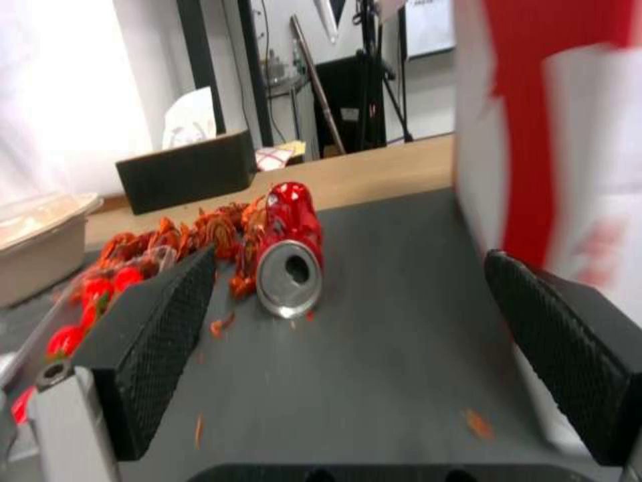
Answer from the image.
Compute the norm of the vector from the spot at (x=461, y=361) to the crushed red can at (x=291, y=250). [centimetres] Leave out the unit.
13.4
If I'm looking through this camera, how far away is the crushed red can at (x=291, y=250) (centimetres)? Leave out the unit.
25.7
depth check: the spot at (x=414, y=41) vs the spot at (x=302, y=294), which is farther
spot at (x=414, y=41)
I'd like to know the distance between the spot at (x=291, y=280) and the spot at (x=53, y=23). [centimetres] Leave out the unit.
68.4
Give the depth of the spot at (x=152, y=161) relative to the camera. [centimetres] Leave out the unit.
58.1
Estimate depth: the spot at (x=537, y=77). [centimetres] Leave out the unit.
14.0
